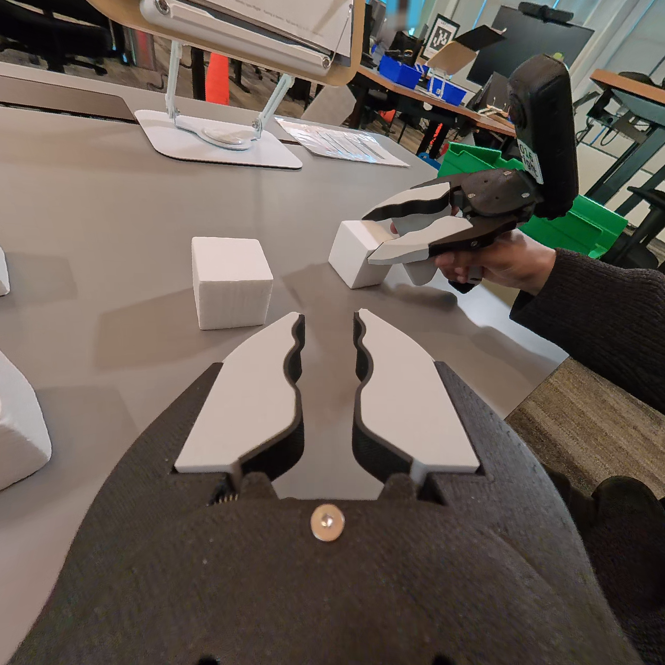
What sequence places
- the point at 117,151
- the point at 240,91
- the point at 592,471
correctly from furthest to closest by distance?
the point at 240,91, the point at 592,471, the point at 117,151

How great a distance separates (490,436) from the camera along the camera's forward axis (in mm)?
69

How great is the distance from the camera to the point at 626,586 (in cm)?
19.0

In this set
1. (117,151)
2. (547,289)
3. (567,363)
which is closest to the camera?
(547,289)

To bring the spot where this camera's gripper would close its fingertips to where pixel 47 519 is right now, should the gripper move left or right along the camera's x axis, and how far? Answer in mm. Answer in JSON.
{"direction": "left", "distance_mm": 124}

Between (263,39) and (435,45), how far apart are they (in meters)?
3.711

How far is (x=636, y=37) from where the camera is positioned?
13.970 feet

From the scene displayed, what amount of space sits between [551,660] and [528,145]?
28.7 centimetres

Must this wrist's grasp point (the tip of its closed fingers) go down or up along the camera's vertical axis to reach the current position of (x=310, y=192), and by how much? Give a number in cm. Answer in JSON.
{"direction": "up", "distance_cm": 20.6}

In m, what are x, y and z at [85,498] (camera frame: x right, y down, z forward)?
(-0.116, 0.078, 0.131)

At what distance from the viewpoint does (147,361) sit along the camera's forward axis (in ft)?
0.598

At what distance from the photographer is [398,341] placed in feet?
0.338

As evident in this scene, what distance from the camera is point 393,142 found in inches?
32.86

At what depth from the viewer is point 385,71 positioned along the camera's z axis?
216.7cm

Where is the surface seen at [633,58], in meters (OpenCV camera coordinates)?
(4.692, -4.266, 4.347)

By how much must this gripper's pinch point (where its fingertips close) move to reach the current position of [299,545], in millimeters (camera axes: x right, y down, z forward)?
(-4, 45, -97)

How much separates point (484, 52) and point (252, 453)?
664.6cm

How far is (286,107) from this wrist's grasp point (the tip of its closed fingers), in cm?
457.5

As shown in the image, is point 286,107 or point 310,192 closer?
point 310,192

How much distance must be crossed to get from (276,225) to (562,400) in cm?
171.5

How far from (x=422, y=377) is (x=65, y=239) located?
11.74 inches

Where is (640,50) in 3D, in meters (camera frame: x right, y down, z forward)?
(4.720, -4.322, 4.269)

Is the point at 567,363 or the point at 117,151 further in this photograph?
the point at 567,363

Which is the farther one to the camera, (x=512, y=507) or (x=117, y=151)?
(x=117, y=151)

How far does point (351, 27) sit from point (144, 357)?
19.42 inches

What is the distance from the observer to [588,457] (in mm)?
1213

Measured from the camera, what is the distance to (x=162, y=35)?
11.31 inches
